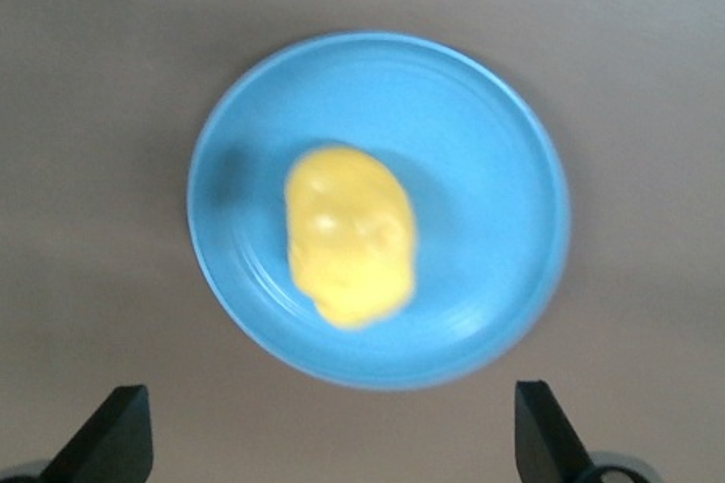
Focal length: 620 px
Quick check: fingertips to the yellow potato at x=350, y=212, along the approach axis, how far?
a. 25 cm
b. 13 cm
b
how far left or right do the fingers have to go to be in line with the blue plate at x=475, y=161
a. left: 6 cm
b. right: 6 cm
b
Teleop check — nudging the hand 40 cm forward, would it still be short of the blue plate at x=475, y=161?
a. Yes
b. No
b
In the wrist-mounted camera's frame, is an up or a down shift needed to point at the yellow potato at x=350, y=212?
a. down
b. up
b
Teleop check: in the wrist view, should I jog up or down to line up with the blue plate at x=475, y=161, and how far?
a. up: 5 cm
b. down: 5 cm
a
